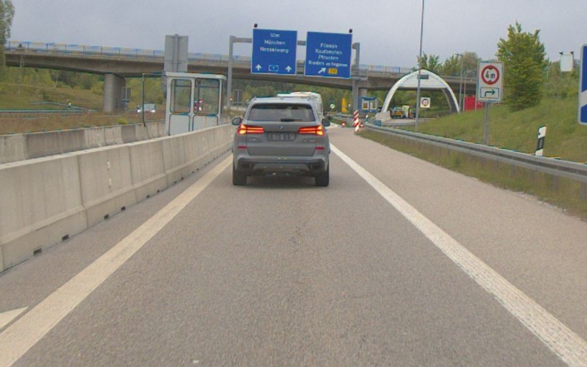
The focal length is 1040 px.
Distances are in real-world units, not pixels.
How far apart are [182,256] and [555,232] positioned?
5.27m

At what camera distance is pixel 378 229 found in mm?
13598

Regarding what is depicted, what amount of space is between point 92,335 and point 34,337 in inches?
14.8

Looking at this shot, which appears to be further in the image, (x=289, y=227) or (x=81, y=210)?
(x=289, y=227)

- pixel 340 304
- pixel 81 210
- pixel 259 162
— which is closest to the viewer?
pixel 340 304

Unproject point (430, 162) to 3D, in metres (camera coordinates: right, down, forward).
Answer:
(4.16, -0.61, 31.21)

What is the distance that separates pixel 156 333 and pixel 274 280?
7.73 feet

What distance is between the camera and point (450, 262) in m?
10.7

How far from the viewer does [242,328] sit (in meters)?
7.32

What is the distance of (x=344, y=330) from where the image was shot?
729cm

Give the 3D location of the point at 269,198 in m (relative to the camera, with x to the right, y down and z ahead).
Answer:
(-0.43, 0.24, 18.15)

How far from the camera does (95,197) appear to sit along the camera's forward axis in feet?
45.5

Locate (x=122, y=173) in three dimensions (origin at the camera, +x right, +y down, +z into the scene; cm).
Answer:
(-258, -15, 1575)

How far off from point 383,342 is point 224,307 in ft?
5.43

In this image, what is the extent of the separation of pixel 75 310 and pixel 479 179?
55.8ft

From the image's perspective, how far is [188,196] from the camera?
18.4 m

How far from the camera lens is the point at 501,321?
25.6 ft

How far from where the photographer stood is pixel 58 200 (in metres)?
12.0

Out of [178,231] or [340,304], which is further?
[178,231]

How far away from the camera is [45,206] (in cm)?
1136

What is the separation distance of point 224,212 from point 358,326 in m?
8.27

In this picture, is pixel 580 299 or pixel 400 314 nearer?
pixel 400 314

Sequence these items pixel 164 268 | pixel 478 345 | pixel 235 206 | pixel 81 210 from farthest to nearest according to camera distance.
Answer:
1. pixel 235 206
2. pixel 81 210
3. pixel 164 268
4. pixel 478 345
